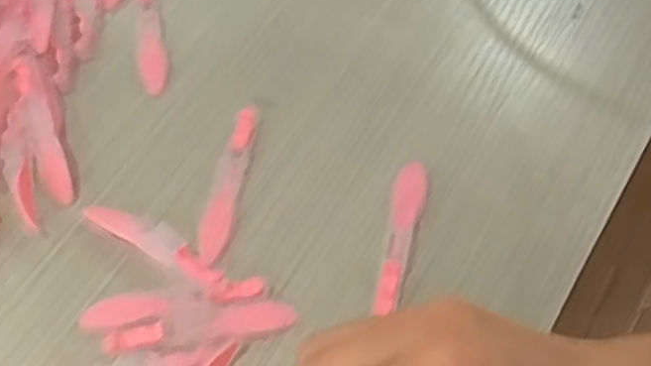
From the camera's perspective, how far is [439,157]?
0.348 metres

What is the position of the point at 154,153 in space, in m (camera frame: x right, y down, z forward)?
(-0.082, -0.014, 0.355)

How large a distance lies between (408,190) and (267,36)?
115 millimetres

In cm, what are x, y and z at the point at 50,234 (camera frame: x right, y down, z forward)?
(-12.5, 2.3, 33.5)

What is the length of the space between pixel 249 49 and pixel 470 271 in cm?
15.9

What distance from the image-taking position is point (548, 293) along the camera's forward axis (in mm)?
314

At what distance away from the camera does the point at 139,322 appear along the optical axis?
0.303 m

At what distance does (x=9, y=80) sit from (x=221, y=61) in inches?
4.09

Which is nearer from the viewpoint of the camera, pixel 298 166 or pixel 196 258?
pixel 196 258

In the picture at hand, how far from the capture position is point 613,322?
105.7cm

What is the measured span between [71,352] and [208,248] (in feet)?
0.235

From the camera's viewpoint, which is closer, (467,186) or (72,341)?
(72,341)

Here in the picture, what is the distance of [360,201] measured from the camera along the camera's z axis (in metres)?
0.339

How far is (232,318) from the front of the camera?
1.008ft

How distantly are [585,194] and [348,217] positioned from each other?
104 millimetres

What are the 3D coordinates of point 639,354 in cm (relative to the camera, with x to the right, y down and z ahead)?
(10.7, 5.8, 25.9)

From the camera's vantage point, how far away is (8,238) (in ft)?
1.094

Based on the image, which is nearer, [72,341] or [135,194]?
[72,341]

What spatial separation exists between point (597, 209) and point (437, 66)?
10.3cm

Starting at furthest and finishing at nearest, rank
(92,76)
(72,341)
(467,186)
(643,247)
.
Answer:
(643,247), (92,76), (467,186), (72,341)

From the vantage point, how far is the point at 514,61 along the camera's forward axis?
14.53 inches

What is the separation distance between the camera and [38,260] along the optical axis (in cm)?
33.0

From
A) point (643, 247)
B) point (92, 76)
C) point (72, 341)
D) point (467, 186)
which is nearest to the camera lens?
point (72, 341)
